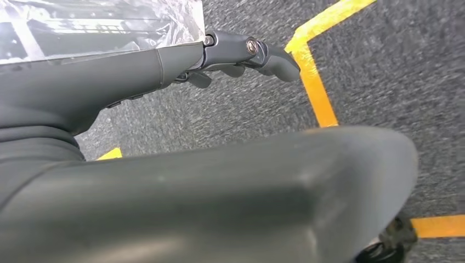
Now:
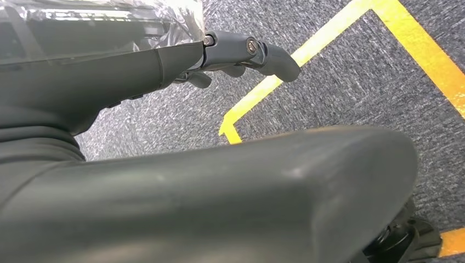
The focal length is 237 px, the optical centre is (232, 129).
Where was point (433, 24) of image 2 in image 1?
out of view
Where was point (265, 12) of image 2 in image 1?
out of view
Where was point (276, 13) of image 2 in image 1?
out of view
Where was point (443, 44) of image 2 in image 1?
out of view
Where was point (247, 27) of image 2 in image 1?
out of view
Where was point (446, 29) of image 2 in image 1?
out of view
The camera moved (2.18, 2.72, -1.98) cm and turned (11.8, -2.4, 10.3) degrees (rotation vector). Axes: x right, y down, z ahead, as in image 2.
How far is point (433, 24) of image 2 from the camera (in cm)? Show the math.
Same point in image 1: out of view, so can't triangulate
Depth: about 35.0 cm
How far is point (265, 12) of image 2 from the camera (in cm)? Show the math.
Same point in image 1: out of view, so can't triangulate
Depth: about 49.3 cm
